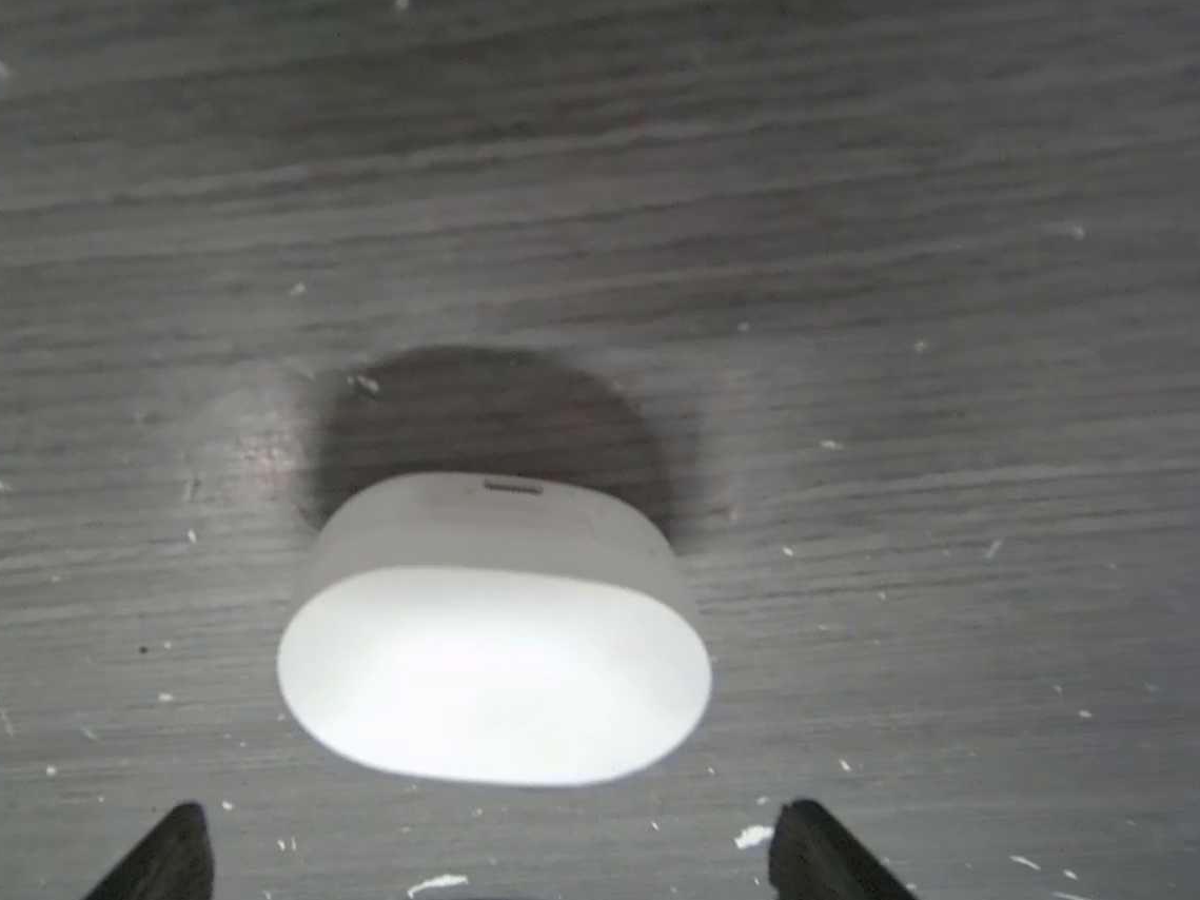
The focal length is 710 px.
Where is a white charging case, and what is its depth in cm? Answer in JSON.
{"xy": [491, 648], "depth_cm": 9.1}
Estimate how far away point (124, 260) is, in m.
0.091
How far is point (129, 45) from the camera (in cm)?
7.9
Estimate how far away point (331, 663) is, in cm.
9.3
